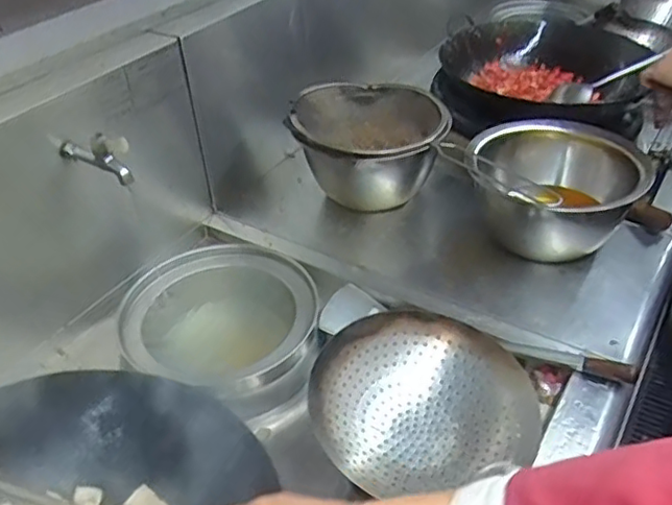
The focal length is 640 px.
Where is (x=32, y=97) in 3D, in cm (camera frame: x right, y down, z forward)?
(-48.6, -24.9, 102.5)

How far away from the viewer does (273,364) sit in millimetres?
965

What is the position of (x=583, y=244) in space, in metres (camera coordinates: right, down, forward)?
(0.415, -0.013, 1.071)

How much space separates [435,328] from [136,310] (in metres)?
0.46

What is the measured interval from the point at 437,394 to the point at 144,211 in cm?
65.6

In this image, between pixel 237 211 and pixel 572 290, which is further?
pixel 237 211

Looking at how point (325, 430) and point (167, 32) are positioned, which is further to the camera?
point (167, 32)

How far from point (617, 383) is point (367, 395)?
13.74 inches

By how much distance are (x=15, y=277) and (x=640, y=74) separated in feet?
4.49

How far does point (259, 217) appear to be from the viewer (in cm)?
129.8

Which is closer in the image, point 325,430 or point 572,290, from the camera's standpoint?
point 325,430

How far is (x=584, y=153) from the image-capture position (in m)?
1.15

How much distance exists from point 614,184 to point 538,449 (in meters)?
0.53

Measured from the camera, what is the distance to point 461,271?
111.7 centimetres

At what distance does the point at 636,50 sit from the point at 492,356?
106.9cm

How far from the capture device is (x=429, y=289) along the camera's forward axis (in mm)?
1094

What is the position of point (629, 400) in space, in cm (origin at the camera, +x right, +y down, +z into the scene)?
(41.5, 20.9, 90.2)

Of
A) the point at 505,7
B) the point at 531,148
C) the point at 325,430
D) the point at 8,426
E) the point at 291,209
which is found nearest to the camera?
the point at 8,426

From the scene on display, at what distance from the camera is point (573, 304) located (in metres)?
1.04

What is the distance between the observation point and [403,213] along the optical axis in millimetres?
1286

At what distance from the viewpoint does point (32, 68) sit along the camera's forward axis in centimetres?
100.4

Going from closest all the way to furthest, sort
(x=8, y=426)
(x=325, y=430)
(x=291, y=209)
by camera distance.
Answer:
(x=8, y=426)
(x=325, y=430)
(x=291, y=209)

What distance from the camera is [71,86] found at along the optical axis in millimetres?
1065
